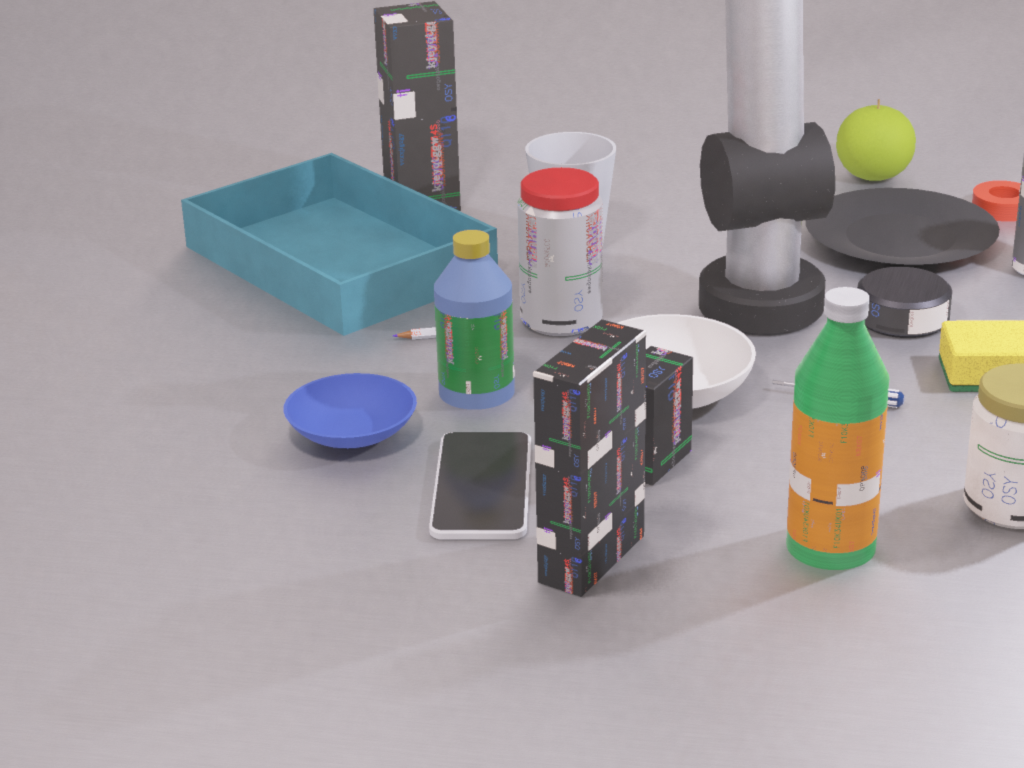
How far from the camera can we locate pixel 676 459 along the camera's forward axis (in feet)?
4.999

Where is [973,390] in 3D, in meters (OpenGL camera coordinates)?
(0.393, -0.006, -1.620)

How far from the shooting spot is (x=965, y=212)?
1.926 meters

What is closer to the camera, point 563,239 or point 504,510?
point 504,510

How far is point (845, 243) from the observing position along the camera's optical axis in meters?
1.873

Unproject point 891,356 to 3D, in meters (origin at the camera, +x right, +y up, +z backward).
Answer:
(0.335, 0.024, -1.682)

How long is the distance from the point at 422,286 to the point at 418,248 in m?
0.126

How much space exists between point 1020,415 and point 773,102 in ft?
1.325

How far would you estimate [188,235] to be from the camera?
1.916 metres

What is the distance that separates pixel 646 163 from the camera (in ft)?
6.878

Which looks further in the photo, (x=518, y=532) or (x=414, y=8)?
(x=414, y=8)

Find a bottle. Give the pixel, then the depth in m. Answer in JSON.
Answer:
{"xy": [837, 440], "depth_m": 1.338}

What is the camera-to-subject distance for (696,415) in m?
1.597

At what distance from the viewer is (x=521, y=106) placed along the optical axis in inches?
89.18

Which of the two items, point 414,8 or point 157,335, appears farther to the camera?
point 414,8

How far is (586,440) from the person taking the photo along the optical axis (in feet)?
4.307

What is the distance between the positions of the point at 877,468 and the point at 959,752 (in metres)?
0.234

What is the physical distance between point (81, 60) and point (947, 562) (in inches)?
58.26

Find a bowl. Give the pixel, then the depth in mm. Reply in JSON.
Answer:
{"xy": [350, 409], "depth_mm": 1611}
